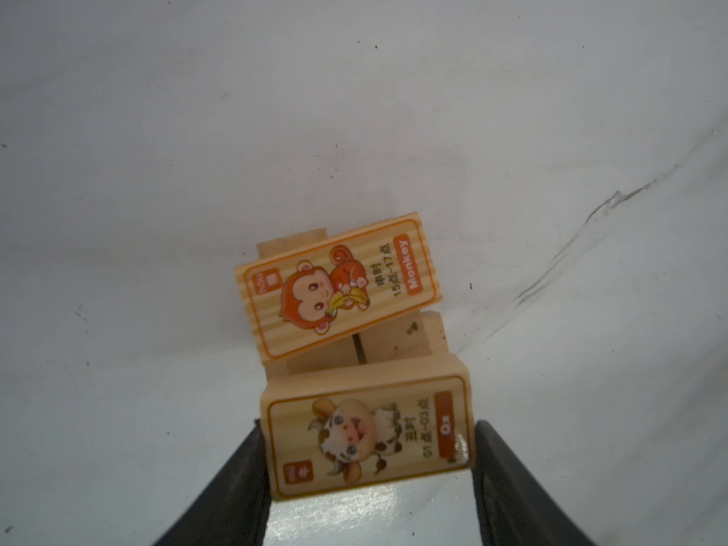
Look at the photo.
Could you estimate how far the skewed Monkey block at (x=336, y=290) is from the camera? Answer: around 95mm
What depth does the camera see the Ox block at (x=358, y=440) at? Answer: around 88mm
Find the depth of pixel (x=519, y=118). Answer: around 172mm
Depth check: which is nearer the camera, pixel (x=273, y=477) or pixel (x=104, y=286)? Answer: pixel (x=273, y=477)
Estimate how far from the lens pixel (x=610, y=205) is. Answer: around 180mm
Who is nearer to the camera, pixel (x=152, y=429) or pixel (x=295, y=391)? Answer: pixel (x=295, y=391)
